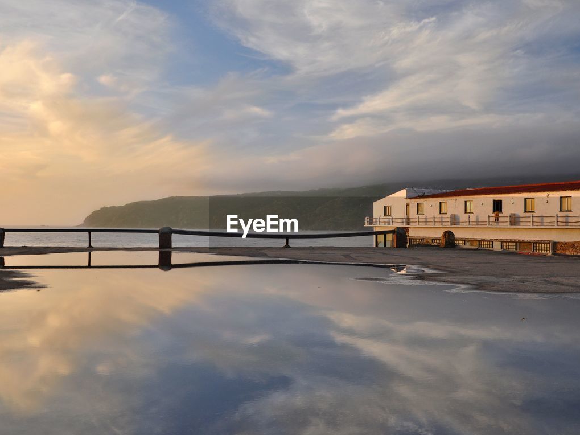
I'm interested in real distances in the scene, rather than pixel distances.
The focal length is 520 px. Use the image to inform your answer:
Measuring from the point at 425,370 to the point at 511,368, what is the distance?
1.15 m

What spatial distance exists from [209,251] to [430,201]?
109ft

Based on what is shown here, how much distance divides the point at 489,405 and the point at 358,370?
179 centimetres

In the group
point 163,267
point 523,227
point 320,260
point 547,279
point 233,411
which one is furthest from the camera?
point 523,227

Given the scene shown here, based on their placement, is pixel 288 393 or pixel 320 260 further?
pixel 320 260

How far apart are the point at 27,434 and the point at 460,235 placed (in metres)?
56.5

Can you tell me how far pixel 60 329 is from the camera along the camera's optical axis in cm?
934

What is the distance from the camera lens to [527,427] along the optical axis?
4.76 meters

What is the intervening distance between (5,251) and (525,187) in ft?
151

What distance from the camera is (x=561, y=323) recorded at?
9.82m

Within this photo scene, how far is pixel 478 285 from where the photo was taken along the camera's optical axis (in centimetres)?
1633

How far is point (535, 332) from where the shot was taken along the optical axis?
8889 mm

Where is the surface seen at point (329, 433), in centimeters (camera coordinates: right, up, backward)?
(36, -195, -468)

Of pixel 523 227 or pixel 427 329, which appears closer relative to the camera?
pixel 427 329

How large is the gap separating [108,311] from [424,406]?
8.12 metres

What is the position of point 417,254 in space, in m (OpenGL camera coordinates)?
(8.45, -2.48, -34.06)

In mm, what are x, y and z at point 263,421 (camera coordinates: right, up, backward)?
(-252, -1942, -4972)

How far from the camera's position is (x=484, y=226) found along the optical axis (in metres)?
53.4

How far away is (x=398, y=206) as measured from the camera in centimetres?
6611

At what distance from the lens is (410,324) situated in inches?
384

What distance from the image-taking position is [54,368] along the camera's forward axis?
22.6 ft

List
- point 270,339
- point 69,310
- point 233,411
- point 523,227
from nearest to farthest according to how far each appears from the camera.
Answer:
point 233,411, point 270,339, point 69,310, point 523,227

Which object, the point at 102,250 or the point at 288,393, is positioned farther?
the point at 102,250
